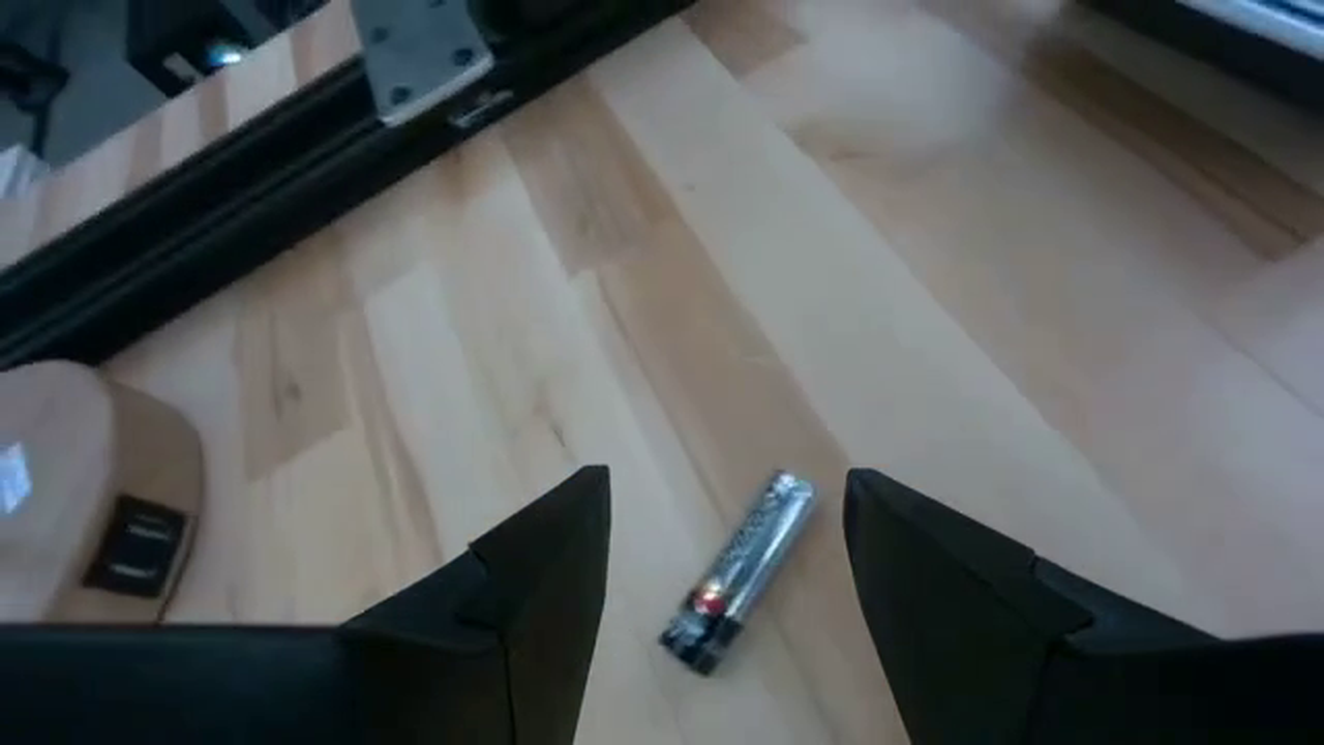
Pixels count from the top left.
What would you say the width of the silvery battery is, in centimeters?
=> 1.3 cm.
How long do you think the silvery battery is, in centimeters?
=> 5.0 cm.
